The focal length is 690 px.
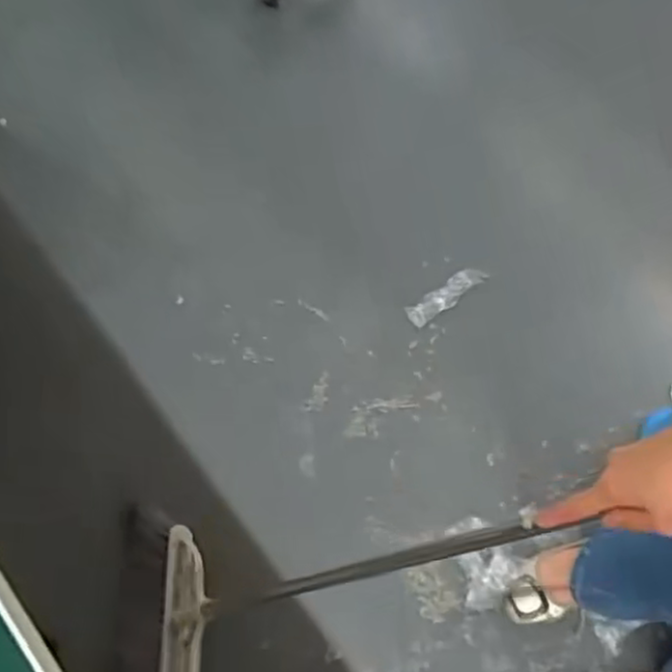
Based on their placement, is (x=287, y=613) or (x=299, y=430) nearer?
(x=287, y=613)

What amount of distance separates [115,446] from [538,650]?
1.02 metres

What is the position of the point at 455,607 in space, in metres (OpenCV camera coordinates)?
(0.181, 0.412, 1.049)

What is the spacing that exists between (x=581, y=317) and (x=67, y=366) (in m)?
1.07

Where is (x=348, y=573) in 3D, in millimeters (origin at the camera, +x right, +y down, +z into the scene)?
(13, 257, 750)

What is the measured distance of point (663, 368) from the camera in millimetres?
1324

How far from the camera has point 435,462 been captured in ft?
3.70

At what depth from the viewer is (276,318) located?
120.5 cm

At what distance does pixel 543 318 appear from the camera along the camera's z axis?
1.34 metres

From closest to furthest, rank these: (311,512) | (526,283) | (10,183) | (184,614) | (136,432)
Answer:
(184,614) → (311,512) → (526,283) → (10,183) → (136,432)

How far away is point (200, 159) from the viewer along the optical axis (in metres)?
1.70

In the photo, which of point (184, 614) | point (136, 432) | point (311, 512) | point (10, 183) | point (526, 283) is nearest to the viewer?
point (184, 614)

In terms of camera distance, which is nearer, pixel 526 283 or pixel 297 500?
pixel 297 500

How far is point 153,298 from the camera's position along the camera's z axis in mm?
1219

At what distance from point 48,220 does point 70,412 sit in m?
0.43

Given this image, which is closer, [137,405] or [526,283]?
[526,283]

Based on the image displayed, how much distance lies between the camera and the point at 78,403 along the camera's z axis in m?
1.54

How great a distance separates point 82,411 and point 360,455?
0.73 m

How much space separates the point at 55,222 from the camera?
5.098 feet

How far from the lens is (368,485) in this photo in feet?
3.68

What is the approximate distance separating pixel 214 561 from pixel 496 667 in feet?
1.47

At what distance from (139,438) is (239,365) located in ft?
1.76

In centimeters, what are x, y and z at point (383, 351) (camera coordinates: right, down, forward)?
(8.2, 2.7, 119.5)
